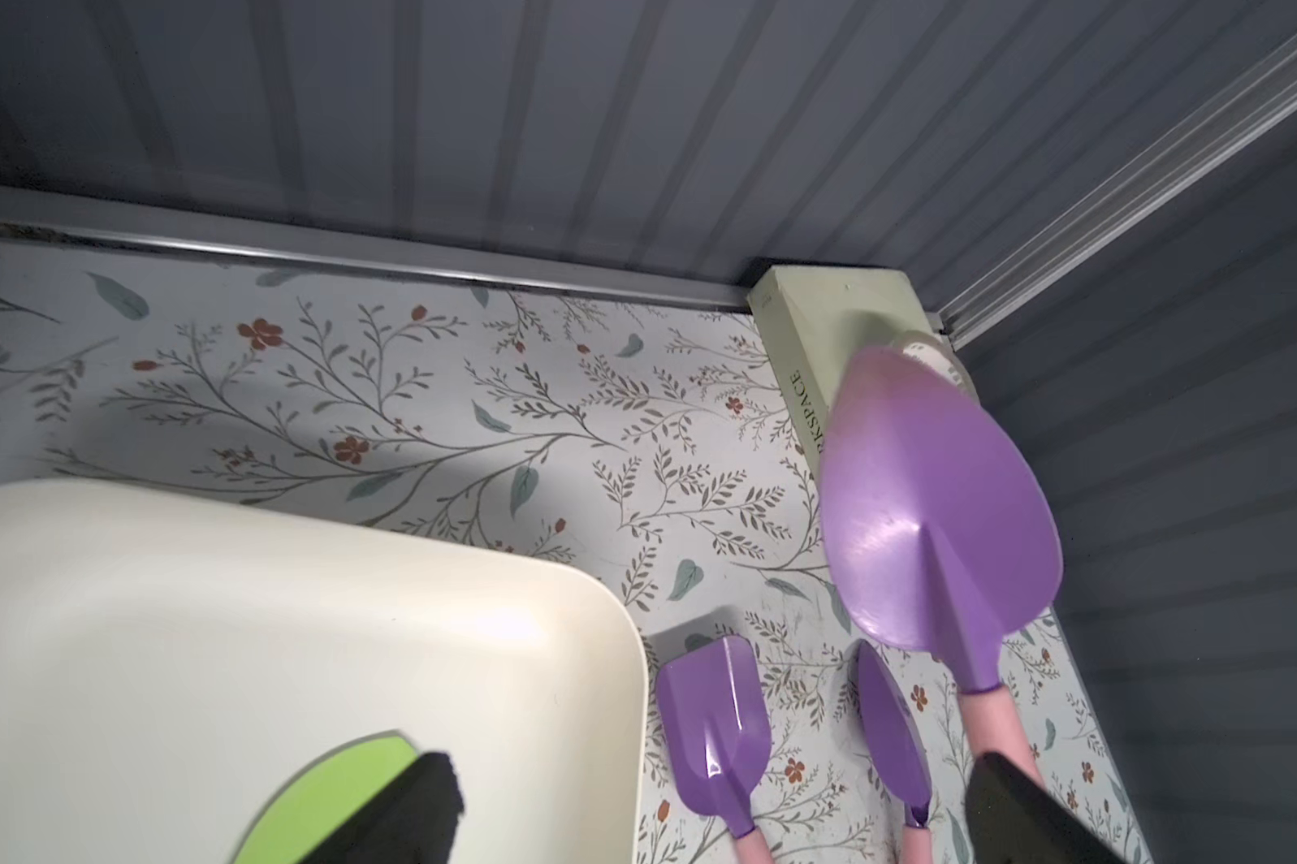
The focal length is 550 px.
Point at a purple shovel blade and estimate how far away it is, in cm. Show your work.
Pixel: (706, 684)
Edge pixels: (667, 751), (770, 728)
Span in the image = sqrt((770 - 667)^2 + (751 - 728)^2) = 106 px
Physical span ≈ 6.4 cm
Depth = focal length * physical span / span in the image = 550 * 6.4 / 106 = 33.2 cm
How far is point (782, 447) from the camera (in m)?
0.447
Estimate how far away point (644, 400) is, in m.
0.399
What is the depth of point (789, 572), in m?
0.408
